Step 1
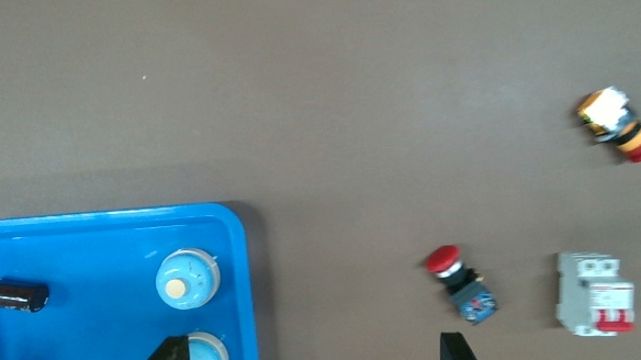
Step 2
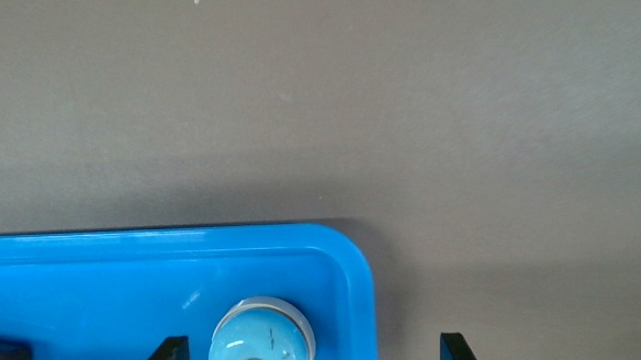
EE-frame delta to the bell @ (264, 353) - 3.2 cm left / 4.0 cm down / 6.7 cm forward
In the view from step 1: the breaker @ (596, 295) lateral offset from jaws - 24.7 cm right
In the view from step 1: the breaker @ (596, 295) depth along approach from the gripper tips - 21.6 cm
